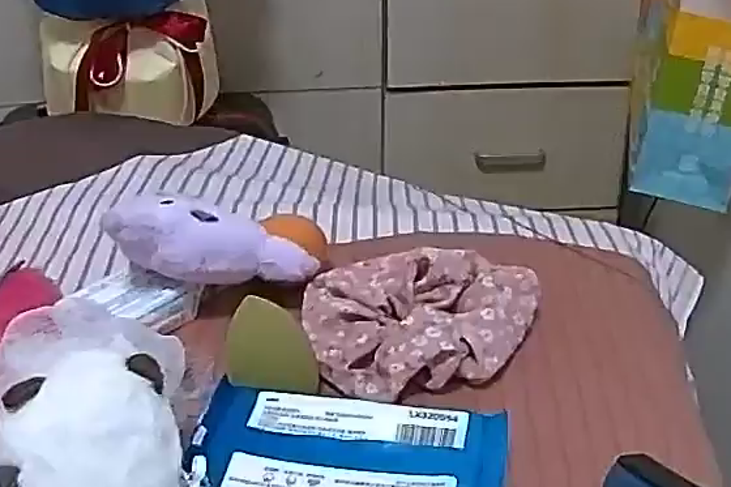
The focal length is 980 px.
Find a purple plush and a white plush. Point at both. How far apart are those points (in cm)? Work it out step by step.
Purple plush: pixel (188, 236), depth ≈ 47.7 cm
White plush: pixel (77, 452), depth ≈ 32.9 cm
Gap across the image ≈ 8.0 cm
Depth gap = 47.7 − 32.9 = 14.8 cm
Straight-line distance = √(gap across the image² + depth gap²) = √(8.0² + 14.8²) = 16.8 cm
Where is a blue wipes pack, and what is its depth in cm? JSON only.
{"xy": [360, 478], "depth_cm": 37.9}
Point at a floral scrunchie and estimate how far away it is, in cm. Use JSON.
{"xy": [419, 315], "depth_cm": 44.8}
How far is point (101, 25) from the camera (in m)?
1.00
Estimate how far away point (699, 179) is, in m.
0.89
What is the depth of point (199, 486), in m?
0.36
